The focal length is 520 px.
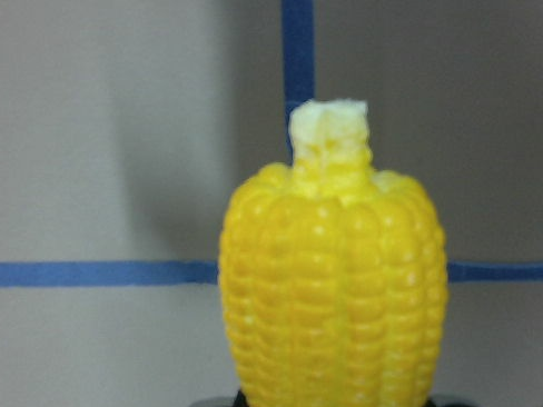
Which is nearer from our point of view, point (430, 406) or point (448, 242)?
point (430, 406)

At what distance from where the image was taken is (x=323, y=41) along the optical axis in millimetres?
163

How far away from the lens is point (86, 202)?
18.1 centimetres

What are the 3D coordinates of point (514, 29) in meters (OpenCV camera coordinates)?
(0.077, -0.055, 0.160)

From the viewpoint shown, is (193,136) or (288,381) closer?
(288,381)

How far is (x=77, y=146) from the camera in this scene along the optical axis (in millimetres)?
175

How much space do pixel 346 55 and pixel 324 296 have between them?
0.09 metres

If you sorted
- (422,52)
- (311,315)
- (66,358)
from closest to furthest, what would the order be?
(311,315), (422,52), (66,358)

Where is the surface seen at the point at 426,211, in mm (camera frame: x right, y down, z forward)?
(32, 2, 106)

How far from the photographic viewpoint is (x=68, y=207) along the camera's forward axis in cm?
18.2

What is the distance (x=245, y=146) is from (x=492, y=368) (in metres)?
0.12

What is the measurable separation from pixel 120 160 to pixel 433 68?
108mm

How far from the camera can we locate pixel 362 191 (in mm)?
104

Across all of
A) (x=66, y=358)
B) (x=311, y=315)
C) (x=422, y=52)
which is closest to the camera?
(x=311, y=315)

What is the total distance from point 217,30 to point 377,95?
5.6 centimetres

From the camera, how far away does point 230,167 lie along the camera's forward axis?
17.6 cm

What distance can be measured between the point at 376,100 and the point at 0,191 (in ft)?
0.43

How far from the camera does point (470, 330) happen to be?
191mm

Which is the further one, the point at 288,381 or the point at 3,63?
the point at 3,63

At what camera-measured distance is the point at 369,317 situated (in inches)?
3.94

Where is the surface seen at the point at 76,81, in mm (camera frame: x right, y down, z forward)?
(-64, -40, 169)

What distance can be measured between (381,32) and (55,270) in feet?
0.46

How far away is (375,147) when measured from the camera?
0.17 metres
